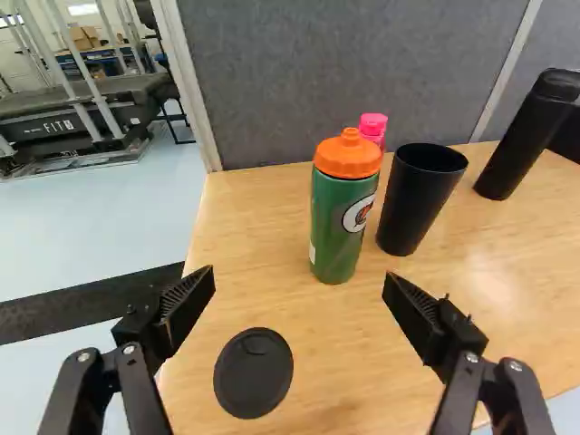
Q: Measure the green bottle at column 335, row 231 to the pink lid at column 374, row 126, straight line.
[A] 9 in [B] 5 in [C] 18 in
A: [A] 9 in
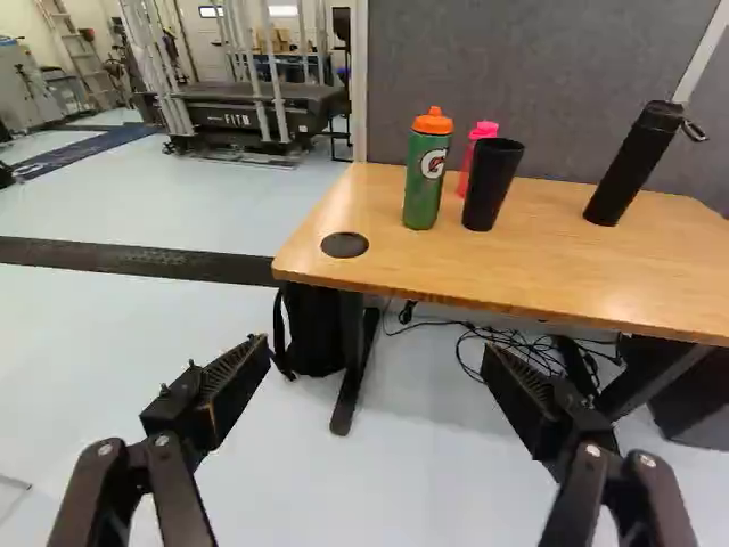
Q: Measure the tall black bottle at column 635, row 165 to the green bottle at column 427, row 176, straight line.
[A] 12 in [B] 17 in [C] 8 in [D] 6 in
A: [B] 17 in
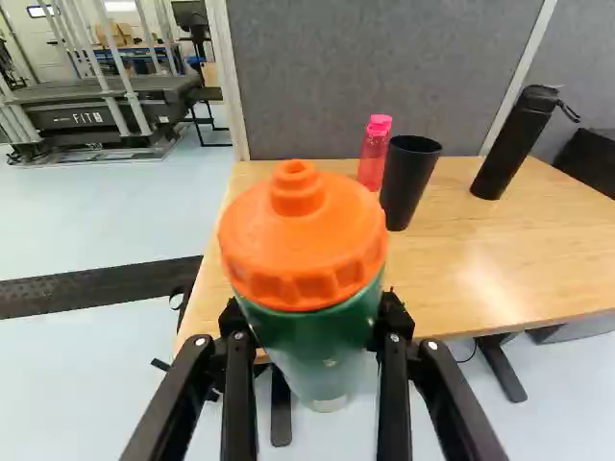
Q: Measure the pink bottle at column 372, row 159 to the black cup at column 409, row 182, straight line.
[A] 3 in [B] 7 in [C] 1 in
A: [B] 7 in
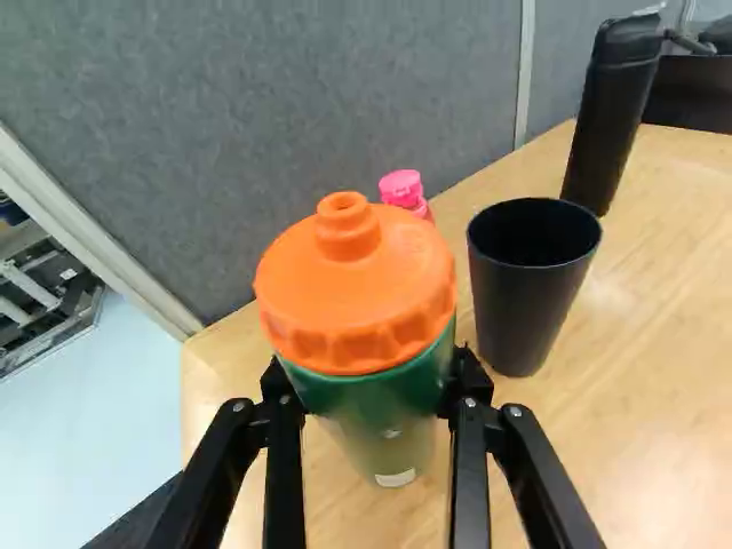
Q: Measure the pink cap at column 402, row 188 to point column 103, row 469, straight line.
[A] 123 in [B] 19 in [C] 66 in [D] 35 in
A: [C] 66 in
